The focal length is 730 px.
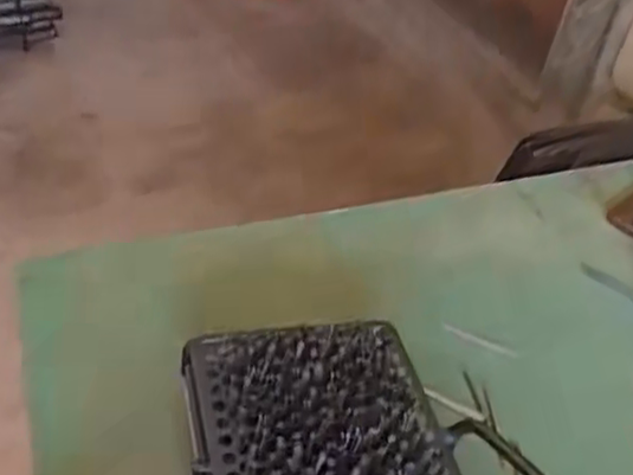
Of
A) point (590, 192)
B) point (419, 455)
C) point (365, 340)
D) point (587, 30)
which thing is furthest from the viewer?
point (587, 30)

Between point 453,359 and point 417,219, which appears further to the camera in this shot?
point 417,219

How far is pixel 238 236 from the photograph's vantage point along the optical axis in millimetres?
655

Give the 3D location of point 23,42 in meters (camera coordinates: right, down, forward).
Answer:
(-0.888, -0.589, 2.101)

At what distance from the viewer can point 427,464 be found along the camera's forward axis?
1.424ft

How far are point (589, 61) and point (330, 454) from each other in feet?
4.307

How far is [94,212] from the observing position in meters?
1.633

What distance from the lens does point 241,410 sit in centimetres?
44.6

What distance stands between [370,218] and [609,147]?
0.928 feet

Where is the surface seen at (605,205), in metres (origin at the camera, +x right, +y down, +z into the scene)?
(0.278, -0.033, 0.758)

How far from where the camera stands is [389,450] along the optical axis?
1.431 ft

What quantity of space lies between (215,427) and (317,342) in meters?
0.085

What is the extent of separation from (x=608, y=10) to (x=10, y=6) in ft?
4.998

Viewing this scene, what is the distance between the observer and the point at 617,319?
64.8 cm

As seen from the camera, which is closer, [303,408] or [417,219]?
[303,408]

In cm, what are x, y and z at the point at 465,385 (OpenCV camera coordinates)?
(11.1, 11.1, 58.7)

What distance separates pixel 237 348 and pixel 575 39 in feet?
4.193

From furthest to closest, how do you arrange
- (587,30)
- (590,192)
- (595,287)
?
(587,30)
(590,192)
(595,287)

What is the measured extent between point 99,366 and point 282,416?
15.5 centimetres

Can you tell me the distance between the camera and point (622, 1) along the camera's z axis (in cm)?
141.3

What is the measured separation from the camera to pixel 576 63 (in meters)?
1.551

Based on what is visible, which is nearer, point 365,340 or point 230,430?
point 230,430

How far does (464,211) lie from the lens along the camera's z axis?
732 mm
